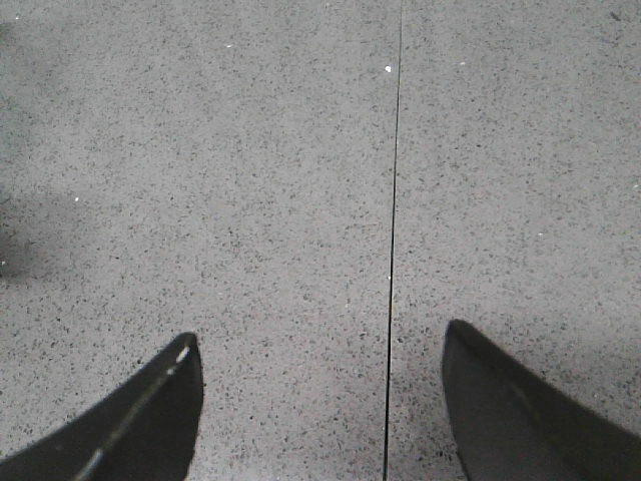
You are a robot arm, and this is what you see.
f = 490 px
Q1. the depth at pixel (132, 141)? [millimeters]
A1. 418 mm.

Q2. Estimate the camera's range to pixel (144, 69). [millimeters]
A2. 455 mm.

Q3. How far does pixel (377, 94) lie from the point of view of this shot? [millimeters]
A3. 398 mm.

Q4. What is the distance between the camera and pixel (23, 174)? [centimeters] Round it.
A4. 42 cm.

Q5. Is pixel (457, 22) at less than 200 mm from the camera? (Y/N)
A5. N.

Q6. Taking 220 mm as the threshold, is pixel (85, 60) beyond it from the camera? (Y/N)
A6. Y.

